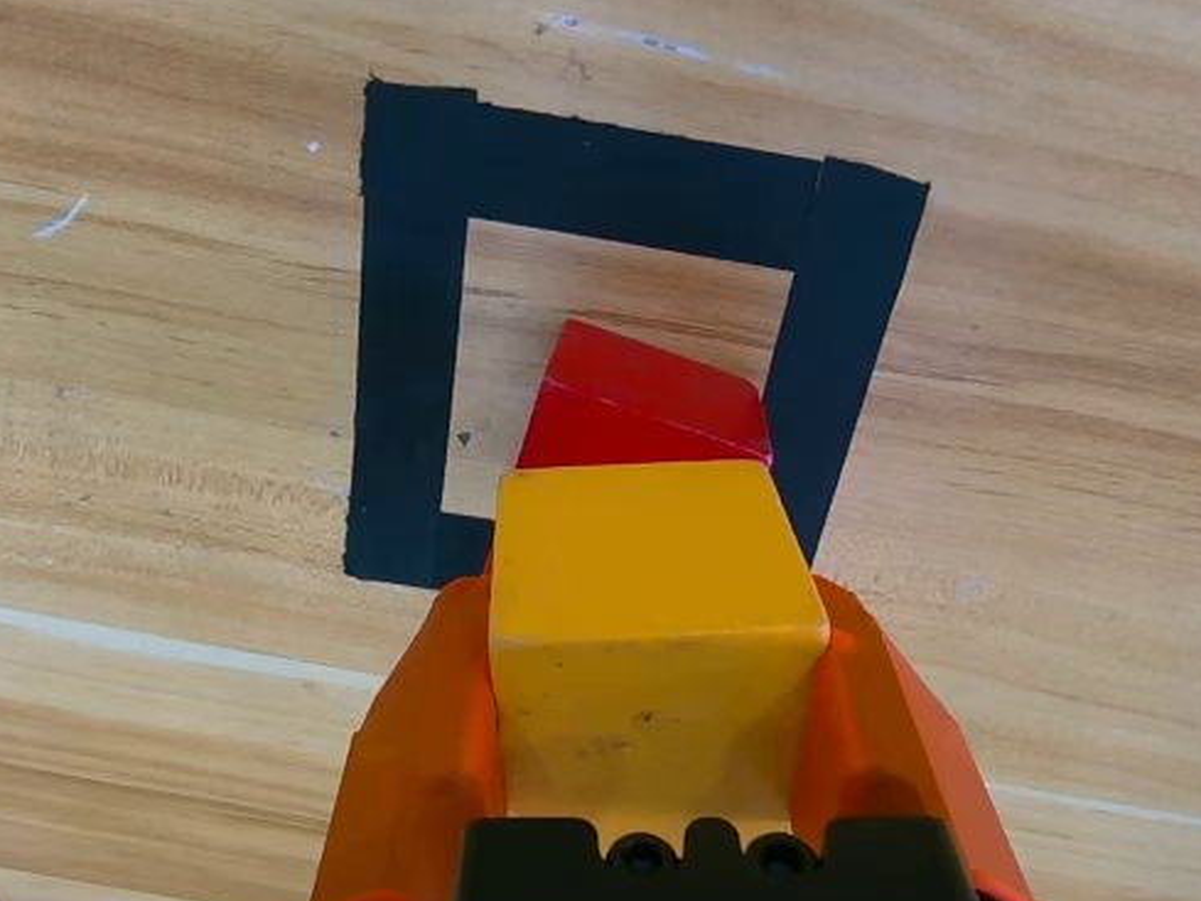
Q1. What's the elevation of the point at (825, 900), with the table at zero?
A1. About 13.3 centimetres

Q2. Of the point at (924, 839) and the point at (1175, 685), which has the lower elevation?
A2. The point at (1175, 685)

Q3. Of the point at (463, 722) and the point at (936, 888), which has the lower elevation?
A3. The point at (463, 722)

